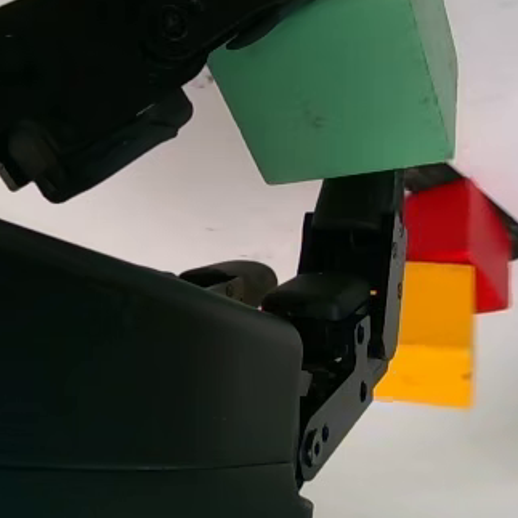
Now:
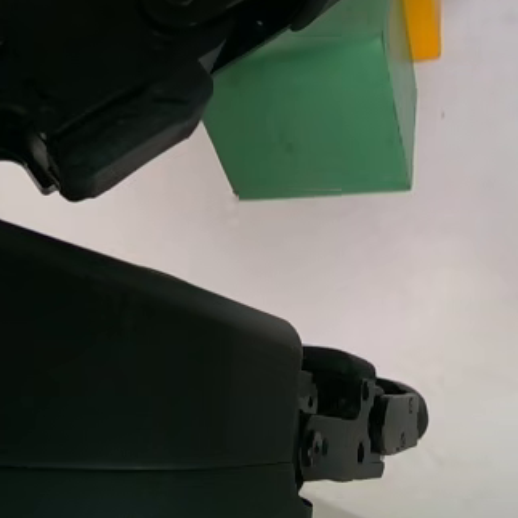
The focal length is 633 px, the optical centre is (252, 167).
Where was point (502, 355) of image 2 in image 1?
[442, 472]
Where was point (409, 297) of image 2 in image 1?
[380, 424]
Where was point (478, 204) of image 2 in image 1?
hidden
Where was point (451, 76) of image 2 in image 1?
hidden
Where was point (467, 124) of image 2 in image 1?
hidden
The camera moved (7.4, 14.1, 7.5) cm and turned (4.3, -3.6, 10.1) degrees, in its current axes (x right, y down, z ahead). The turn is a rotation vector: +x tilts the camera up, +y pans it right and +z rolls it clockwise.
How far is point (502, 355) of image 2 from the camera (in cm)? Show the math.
Match in image 1: (442, 472)
Lens distortion: small
Without the rotation = (442, 472) rotated by (-4.3, 3.6, -10.1) degrees = (553, 496)
Parallax in y = 496 − 355 = 141 px
Pixels from centre = 496 − 167 = 329 px
Depth = (focal length × move down − pixels from centre × move ahead) ÷ parallax = (633 × 14.1 − 329 × 7.5) ÷ 141 = (8925.3 − 2467.5) ÷ 141 = 6457.8 ÷ 141 = 45.8 cm
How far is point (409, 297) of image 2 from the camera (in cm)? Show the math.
Match in image 1: (380, 424)
Lens distortion: small
Without the rotation = (380, 424) rotated by (-4.3, 3.6, -10.1) degrees = (477, 454)
Parallax in y = 454 − 297 = 157 px
Pixels from centre = 454 − 167 = 287 px
Depth = (focal length × move down − pixels from centre × move ahead) ÷ parallax = (633 × 14.1 − 287 × 7.5) ÷ 157 = (8925.3 − 2152.5) ÷ 157 = 6772.8 ÷ 157 = 43.1 cm
